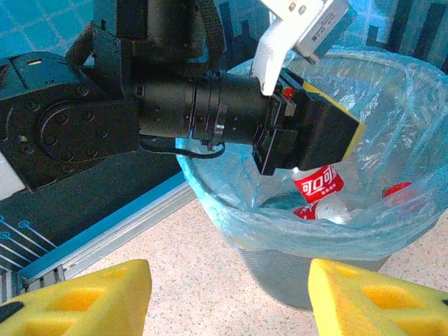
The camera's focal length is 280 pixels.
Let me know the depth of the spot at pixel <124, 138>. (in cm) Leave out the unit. 17.4
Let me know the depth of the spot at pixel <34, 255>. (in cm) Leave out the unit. 57.2
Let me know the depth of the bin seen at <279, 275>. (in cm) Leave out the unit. 31.1
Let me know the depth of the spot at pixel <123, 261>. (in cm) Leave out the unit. 52.5
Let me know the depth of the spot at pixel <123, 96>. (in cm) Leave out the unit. 17.1
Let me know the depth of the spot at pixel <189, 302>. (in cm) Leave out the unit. 45.0
